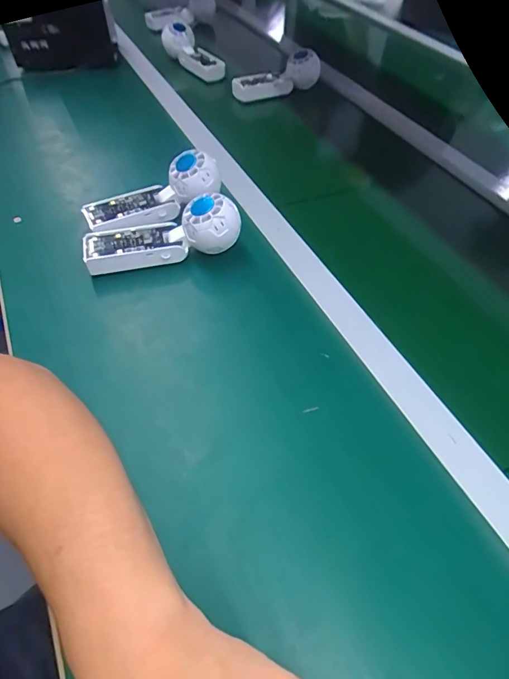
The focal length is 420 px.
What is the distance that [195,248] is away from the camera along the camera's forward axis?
47.6 centimetres

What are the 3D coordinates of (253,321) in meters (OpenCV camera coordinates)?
(-0.001, -0.018, 0.425)

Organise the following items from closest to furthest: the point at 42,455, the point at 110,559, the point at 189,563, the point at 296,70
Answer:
the point at 110,559
the point at 42,455
the point at 189,563
the point at 296,70

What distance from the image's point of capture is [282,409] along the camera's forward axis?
0.36 m

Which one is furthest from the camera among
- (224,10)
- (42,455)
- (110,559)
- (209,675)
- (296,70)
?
(224,10)

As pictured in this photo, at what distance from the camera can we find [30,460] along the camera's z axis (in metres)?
0.24

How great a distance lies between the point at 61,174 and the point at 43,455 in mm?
485

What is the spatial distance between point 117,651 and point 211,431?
174 millimetres

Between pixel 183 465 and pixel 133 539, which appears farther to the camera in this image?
pixel 183 465

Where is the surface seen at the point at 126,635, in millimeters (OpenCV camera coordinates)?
(-57, 132, 188)

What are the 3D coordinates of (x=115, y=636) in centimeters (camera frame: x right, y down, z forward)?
(-6.2, 13.3, 18.7)

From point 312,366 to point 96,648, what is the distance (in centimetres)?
26.8

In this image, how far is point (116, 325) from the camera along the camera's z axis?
1.400ft

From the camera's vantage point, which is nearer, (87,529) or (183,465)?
(87,529)

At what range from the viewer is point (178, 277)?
1.532 feet

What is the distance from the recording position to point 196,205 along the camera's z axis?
45.1cm

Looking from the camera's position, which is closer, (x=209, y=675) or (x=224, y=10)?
(x=209, y=675)

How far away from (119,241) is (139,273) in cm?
4.0

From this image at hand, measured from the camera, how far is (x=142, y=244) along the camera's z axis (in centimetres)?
46.0

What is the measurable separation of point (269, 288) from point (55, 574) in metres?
0.32

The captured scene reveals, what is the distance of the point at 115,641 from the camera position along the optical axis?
0.611 ft

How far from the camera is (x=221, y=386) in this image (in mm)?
370

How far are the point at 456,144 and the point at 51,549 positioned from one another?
1.57 metres
